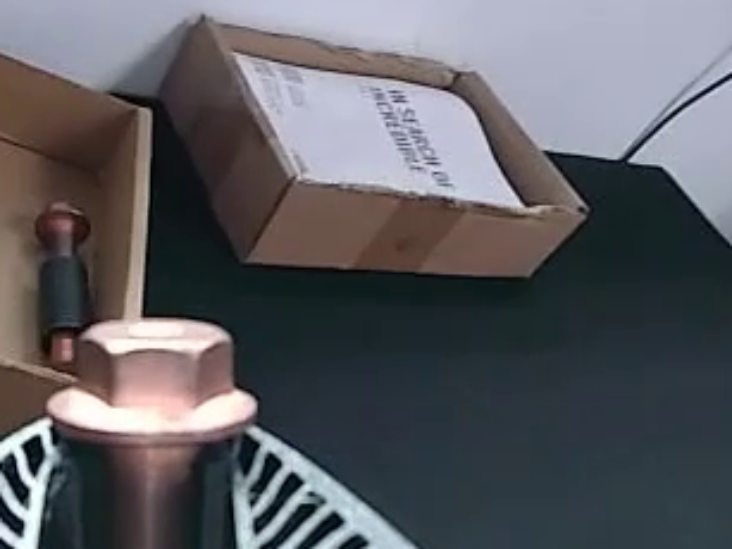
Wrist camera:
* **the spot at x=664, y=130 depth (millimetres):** 785
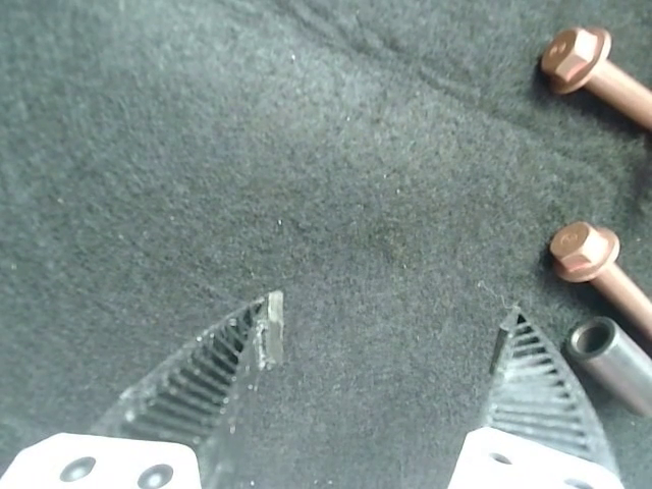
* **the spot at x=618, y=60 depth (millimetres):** 149
